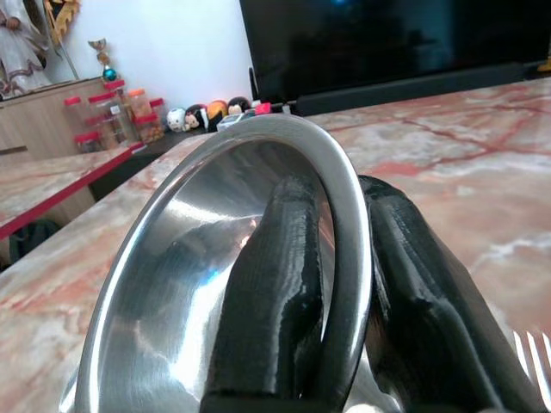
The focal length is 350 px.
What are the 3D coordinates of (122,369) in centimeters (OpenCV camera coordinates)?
(-5.8, 6.5, 13.4)

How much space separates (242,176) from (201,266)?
0.158ft

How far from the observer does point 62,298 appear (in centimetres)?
33.1

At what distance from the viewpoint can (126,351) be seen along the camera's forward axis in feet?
0.456

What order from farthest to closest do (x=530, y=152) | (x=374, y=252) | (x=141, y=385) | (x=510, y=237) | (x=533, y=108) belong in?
(x=533, y=108) > (x=530, y=152) > (x=510, y=237) > (x=141, y=385) > (x=374, y=252)

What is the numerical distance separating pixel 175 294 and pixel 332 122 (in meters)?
0.589

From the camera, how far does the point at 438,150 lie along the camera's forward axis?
44.3cm

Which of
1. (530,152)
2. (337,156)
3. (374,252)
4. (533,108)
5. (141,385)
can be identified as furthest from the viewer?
(533,108)

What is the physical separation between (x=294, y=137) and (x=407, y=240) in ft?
0.175

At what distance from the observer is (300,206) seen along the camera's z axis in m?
0.076

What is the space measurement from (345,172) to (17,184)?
0.941 metres

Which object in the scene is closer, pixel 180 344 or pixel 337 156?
pixel 337 156

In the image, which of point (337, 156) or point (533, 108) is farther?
point (533, 108)

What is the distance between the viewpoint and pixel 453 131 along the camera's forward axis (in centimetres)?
49.0

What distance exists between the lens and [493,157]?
0.389m

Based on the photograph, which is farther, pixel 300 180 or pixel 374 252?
pixel 300 180

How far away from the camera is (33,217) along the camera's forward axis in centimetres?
62.1

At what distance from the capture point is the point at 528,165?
35.7cm

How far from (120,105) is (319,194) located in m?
1.660

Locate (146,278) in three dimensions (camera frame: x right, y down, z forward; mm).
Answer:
(-56, 33, 153)

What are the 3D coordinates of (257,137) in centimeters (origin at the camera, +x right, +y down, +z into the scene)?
(-0.5, -2.3, 12.2)

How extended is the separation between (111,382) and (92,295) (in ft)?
0.735

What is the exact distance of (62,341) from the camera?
27.5cm
